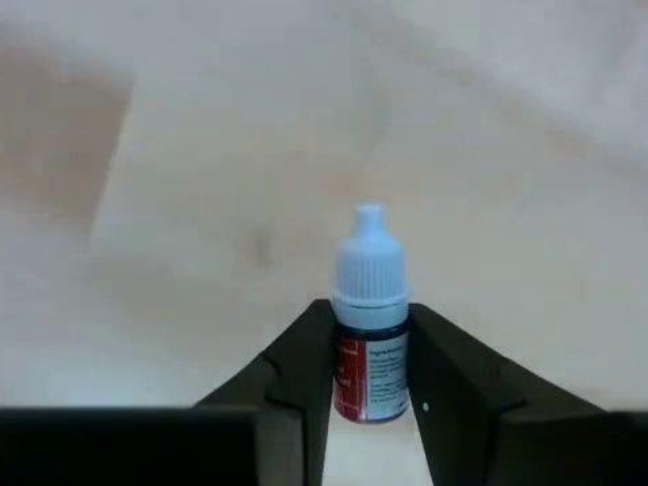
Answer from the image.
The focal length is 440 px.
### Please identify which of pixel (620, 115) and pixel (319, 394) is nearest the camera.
Pixel (319, 394).

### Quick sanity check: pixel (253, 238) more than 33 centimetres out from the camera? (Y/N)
N.

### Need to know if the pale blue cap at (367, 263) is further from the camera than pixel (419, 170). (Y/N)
N.

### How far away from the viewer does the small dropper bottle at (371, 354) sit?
Approx. 9.1 centimetres.

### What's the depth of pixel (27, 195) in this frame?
Approx. 12.0 centimetres.

